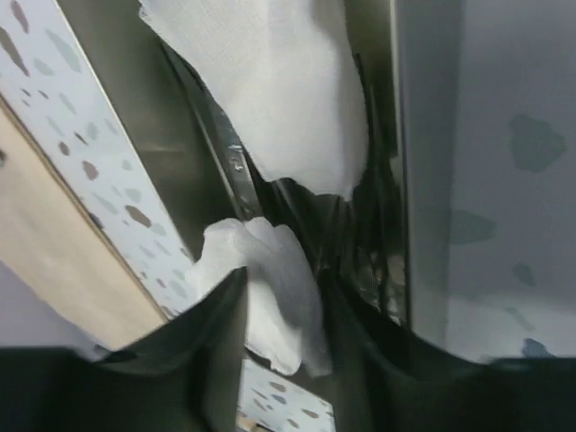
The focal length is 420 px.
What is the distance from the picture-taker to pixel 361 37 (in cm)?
9.5

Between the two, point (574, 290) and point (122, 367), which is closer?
point (122, 367)

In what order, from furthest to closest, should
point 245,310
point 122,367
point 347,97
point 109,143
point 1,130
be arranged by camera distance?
point 1,130
point 109,143
point 245,310
point 347,97
point 122,367

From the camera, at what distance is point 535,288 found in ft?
0.368

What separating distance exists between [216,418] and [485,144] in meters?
0.085

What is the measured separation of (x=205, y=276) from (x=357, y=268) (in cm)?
5.1

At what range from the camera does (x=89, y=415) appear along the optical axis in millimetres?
41

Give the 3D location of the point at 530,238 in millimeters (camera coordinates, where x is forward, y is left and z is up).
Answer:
(103, -60, -6)

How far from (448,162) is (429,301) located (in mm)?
48

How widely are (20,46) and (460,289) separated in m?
0.212

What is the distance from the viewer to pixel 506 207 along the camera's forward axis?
4.01 inches

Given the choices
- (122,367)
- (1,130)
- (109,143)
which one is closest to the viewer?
(122,367)

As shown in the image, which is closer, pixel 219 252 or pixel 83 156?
pixel 219 252

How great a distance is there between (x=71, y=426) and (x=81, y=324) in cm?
80.6

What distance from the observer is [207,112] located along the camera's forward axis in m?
0.136

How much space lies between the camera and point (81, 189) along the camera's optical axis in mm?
272

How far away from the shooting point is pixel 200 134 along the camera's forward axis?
0.144 meters

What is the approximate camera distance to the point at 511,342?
5.16 inches

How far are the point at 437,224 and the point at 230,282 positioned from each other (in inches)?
2.43

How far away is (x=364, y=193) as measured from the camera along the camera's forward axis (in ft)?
0.387

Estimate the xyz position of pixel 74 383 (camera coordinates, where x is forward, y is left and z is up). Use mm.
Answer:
(38, 20, -15)

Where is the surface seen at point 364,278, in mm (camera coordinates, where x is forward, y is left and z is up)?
(138, -25, -21)

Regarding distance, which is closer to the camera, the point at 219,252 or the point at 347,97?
the point at 347,97
